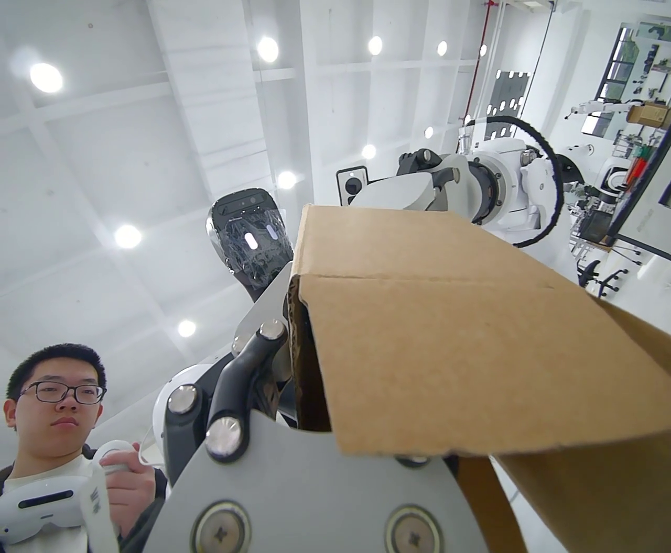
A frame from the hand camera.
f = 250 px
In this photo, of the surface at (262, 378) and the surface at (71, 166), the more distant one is the surface at (71, 166).
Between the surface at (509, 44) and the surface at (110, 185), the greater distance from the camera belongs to the surface at (509, 44).
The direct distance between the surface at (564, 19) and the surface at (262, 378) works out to 7.48 metres.
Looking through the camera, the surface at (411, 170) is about 0.19 metres away.
